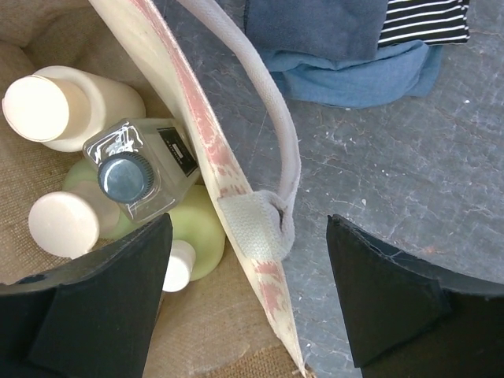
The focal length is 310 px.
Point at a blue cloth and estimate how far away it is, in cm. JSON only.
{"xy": [329, 29], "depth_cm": 31.3}
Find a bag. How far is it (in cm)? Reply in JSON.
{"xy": [213, 331], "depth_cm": 21.7}
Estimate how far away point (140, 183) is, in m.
0.208
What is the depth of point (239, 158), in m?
0.387
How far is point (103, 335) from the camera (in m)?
0.081
